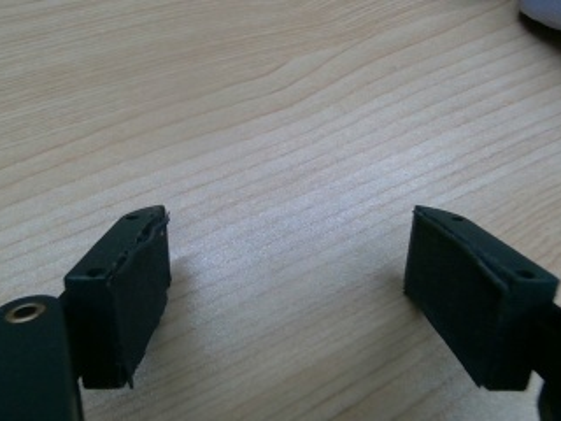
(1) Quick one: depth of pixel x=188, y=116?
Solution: Pixel x=188, y=116 sits about 13.5 cm away.
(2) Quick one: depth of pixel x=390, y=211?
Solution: Pixel x=390, y=211 sits about 12.1 cm away.
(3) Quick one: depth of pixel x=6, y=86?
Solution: Pixel x=6, y=86 sits about 13.8 cm away.
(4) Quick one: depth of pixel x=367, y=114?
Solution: Pixel x=367, y=114 sits about 14.1 cm away.
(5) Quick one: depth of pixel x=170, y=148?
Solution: Pixel x=170, y=148 sits about 12.8 cm away.
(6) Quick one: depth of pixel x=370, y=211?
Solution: Pixel x=370, y=211 sits about 12.1 cm away.
